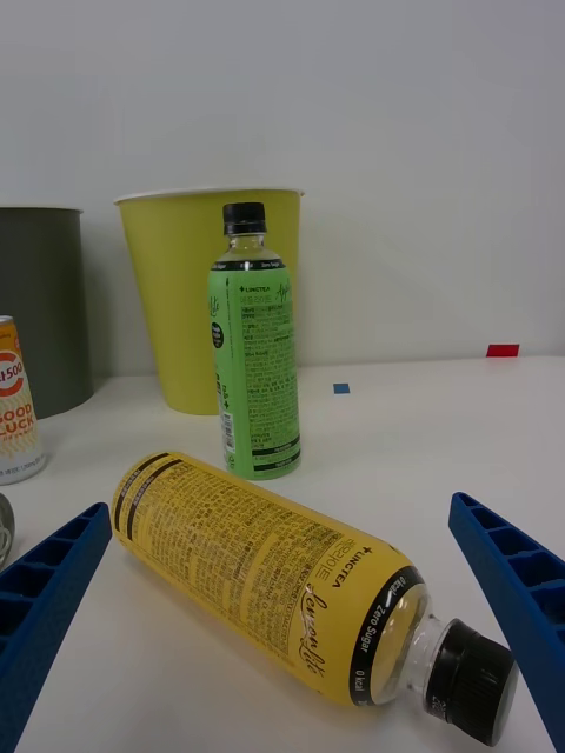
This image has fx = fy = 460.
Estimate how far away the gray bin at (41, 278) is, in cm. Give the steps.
Physical size ≈ 22.7 cm
Endpoints: (35, 208), (51, 415)
Size in the image = √((51 - 35)² + (415 - 208)²) = 208 px
Depth = focal length × physical size / size in the image = 460 × 22.7 / 208 = 50.2 cm
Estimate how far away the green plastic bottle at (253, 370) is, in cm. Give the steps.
Physical size ≈ 20.6 cm
Endpoints: (244, 202), (260, 479)
Size in the image = √((260 - 244)² + (479 - 202)²) = 277 px
Depth = focal length × physical size / size in the image = 460 × 20.6 / 277 = 34.2 cm
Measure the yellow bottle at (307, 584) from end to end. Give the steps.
Physical size ≈ 20.2 cm
Endpoints: (139, 462), (503, 726)
Size in the image = √((503 - 139)² + (726 - 462)²) = 450 px
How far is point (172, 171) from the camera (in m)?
0.59
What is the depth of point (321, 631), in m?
0.17
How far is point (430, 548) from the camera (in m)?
0.28
